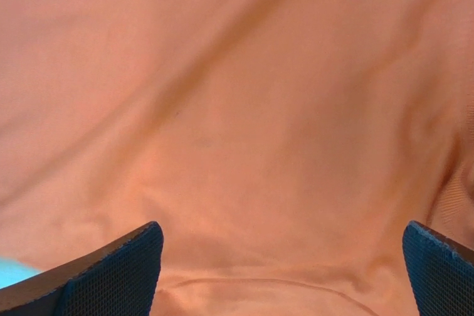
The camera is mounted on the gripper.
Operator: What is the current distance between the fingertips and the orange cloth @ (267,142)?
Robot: About 9.0 centimeters straight-line.
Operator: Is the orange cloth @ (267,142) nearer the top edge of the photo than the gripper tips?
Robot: Yes.
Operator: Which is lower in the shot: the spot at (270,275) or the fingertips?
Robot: The spot at (270,275) is lower in the shot.
